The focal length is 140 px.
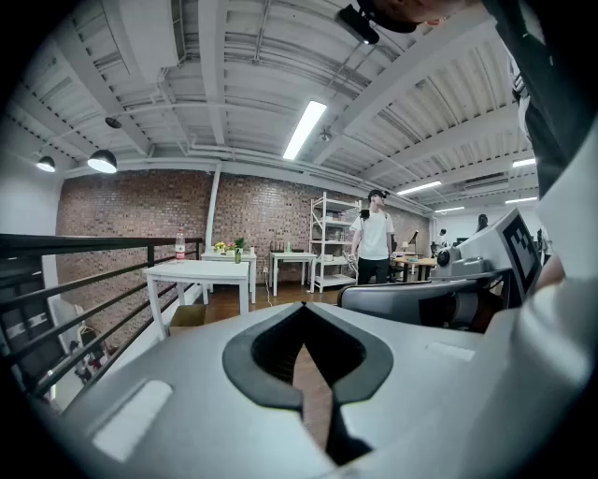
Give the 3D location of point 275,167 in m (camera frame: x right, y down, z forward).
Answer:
(-0.591, -1.538, 2.953)

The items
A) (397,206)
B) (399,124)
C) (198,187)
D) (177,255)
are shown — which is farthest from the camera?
(397,206)

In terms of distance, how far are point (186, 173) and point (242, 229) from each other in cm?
170.3

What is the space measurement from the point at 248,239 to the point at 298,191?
1.538 metres

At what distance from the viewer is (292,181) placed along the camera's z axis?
10.075ft

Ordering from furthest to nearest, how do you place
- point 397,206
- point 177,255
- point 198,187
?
point 397,206, point 198,187, point 177,255

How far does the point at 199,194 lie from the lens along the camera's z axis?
238.5 cm

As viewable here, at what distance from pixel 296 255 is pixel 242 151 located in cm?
213.8

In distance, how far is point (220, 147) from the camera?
6.704 feet

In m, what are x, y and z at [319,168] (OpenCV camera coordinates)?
(0.382, -1.467, 2.874)

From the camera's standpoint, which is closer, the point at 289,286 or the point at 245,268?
the point at 245,268

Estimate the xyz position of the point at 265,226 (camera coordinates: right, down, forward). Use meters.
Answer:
(-0.740, -0.196, 2.864)

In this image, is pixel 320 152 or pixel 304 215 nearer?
pixel 320 152

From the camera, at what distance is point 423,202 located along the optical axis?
448.1 cm

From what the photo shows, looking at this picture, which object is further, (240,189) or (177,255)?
(240,189)

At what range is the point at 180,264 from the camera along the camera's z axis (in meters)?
1.023

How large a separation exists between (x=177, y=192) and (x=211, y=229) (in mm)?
1130

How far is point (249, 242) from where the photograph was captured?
274.0cm

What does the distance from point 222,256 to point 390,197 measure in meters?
4.955

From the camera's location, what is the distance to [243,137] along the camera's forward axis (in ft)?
7.503

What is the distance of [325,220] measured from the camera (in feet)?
8.765

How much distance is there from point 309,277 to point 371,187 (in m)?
2.902

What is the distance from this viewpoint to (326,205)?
298.2 cm
